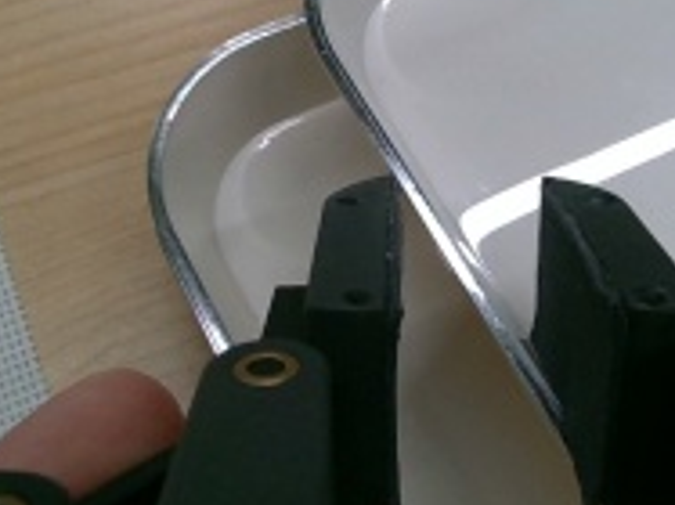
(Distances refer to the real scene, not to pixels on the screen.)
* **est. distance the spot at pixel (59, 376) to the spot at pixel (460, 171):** 7 cm.
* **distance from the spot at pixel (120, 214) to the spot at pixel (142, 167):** 1 cm.
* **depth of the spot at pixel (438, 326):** 12 cm.
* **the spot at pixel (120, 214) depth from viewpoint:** 15 cm.
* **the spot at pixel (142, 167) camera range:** 15 cm.
